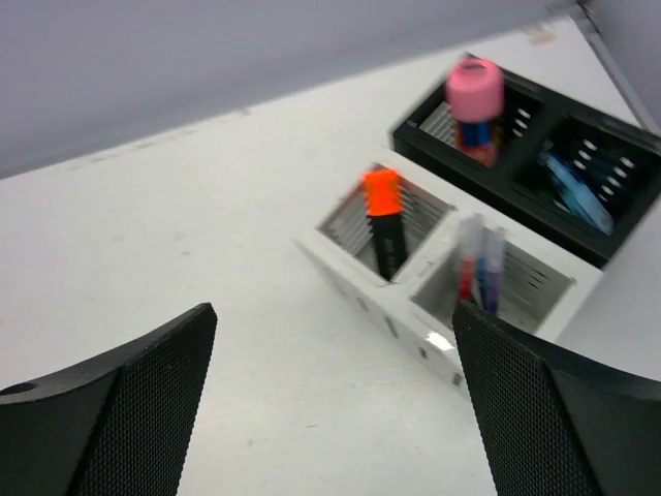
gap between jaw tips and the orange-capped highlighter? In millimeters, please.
175
